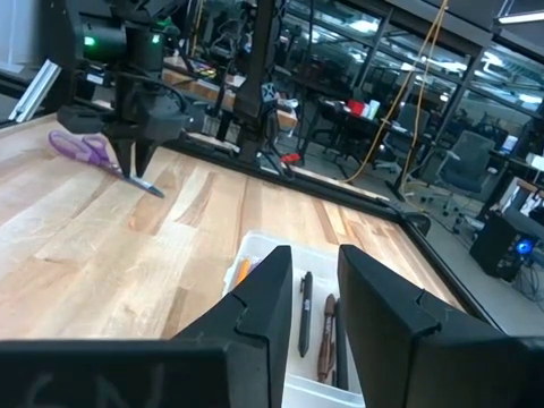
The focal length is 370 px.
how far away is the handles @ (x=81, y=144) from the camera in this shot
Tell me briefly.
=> That's 58.5 cm.
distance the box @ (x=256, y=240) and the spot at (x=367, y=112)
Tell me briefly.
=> Estimated: 353.8 cm.
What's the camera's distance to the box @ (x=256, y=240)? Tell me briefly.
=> Estimated at 46.1 cm.
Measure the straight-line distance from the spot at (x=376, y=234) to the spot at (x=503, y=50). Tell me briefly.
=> About 479.0 cm.
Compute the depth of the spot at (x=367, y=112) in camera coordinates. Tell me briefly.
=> Depth: 371.2 cm.
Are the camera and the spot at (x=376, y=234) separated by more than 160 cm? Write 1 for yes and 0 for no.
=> 0
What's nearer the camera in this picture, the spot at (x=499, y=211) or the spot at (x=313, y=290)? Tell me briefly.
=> That would be the spot at (x=313, y=290).
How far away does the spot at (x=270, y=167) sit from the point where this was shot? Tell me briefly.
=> Its depth is about 77.8 cm.
